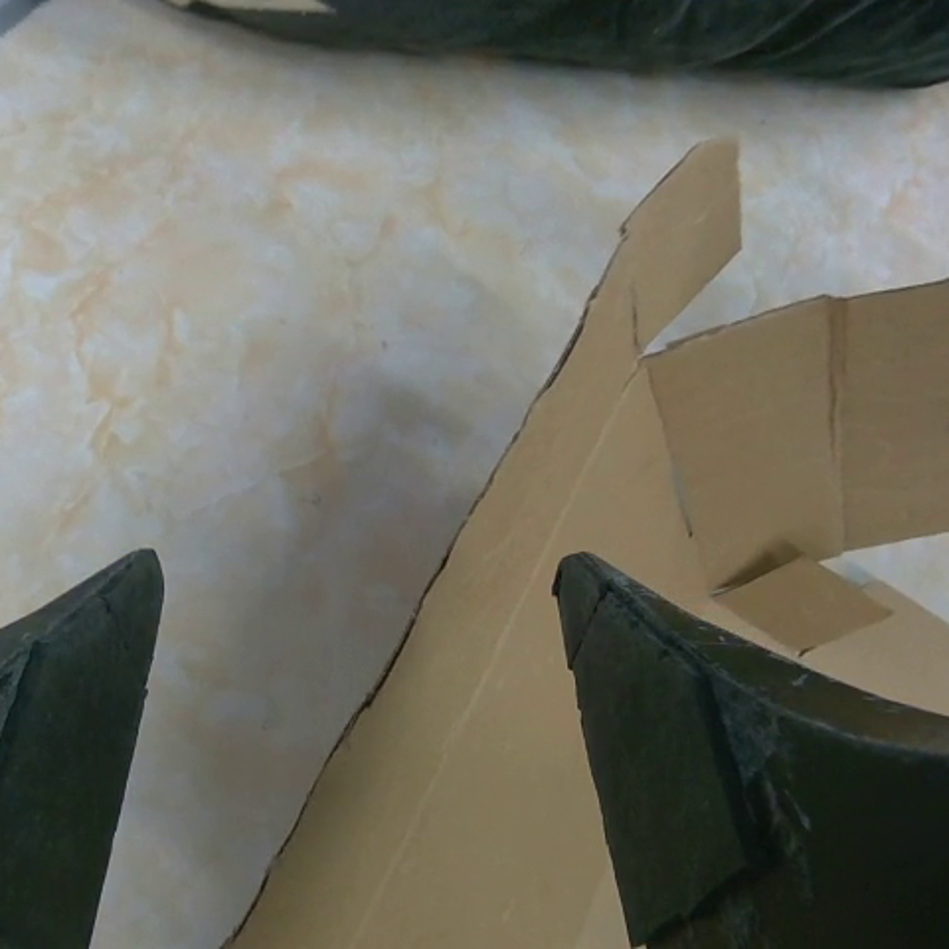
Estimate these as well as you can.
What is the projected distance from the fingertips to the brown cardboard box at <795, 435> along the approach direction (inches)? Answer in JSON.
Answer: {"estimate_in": 4.7}
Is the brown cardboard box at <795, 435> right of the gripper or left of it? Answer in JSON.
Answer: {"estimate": "right"}
